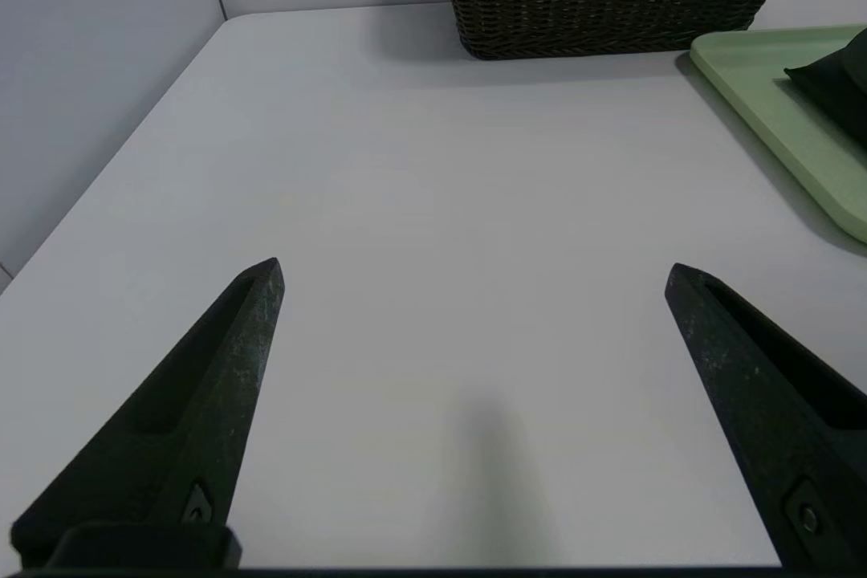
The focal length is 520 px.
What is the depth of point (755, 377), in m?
0.09
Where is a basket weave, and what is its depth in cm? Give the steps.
Position in the image: (510, 29)
Opposite edges: (458, 29), (742, 29)
Size in pixels = 742 - 458 = 284 px
Physical size ~ 23.2 cm
Distance = focal length * physical size / size in pixels = 520 * 23.2 / 284 = 42.5 cm
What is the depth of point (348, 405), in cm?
20.4
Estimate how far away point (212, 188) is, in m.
0.32
